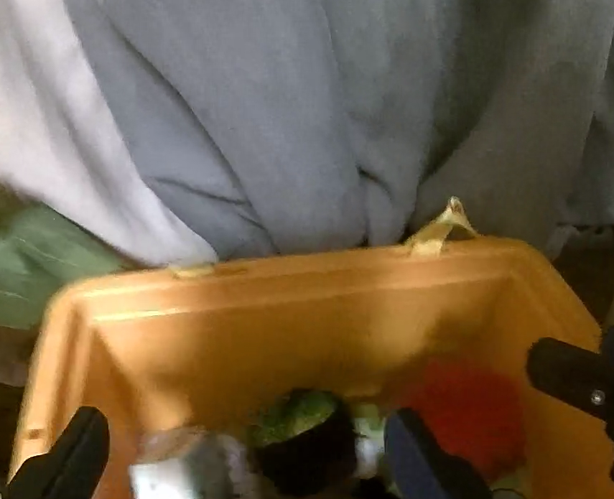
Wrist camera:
What's the range from the camera to the spot at x=192, y=292? Roughly is fine.
=> 23 cm
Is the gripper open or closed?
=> The gripper is open.
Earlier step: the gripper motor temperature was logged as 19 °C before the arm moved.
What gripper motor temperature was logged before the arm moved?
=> The logged gripper motor temperature was 19 °C.
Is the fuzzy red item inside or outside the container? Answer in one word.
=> Inside
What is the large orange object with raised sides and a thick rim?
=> It is an open plastic bin.
Judging from the image, how far is the spot @ x=191, y=492 from the spot at x=322, y=71? Roughly is fine.
=> 20 cm
Give me the range from the camera to the spot at x=470, y=198. Roughly is fine.
=> 26 cm
Which one is deeper in the image, the spot @ x=191, y=492 or the spot at x=205, y=231?
=> the spot at x=205, y=231
